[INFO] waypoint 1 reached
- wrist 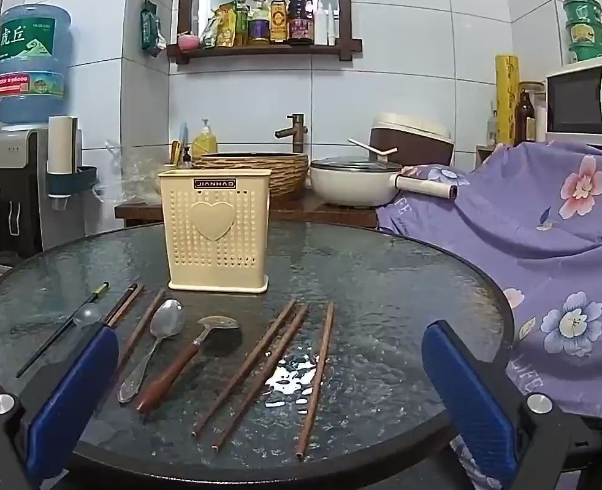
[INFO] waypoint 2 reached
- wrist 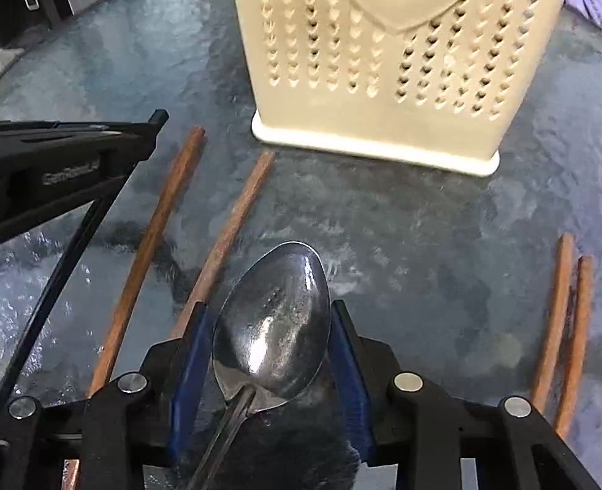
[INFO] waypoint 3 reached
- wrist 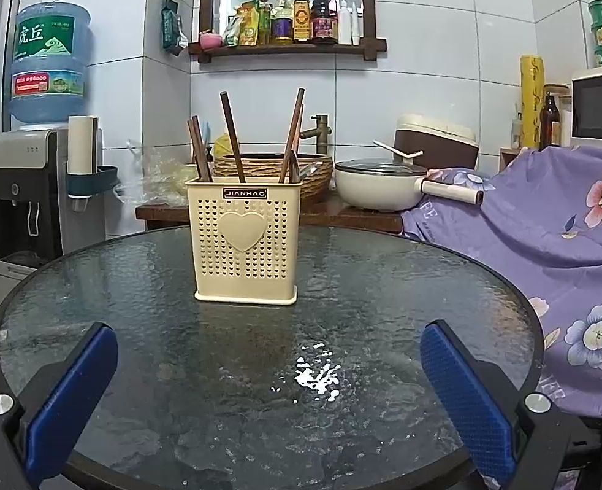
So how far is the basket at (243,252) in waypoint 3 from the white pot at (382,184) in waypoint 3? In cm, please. 64.4 cm
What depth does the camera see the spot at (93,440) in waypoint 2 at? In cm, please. 5.7 cm
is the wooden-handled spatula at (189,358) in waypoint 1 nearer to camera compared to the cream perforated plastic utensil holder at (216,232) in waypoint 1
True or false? true
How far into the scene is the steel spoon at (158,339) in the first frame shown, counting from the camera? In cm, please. 35.8 cm
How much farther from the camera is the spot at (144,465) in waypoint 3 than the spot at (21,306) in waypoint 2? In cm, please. 7.4 cm
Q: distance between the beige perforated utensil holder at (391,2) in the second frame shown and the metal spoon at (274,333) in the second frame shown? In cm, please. 12.2 cm
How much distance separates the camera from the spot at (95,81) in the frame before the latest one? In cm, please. 23.8 cm
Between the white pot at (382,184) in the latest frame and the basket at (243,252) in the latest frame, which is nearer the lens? the basket
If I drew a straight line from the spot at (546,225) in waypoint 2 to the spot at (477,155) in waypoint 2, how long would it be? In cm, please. 5.2 cm
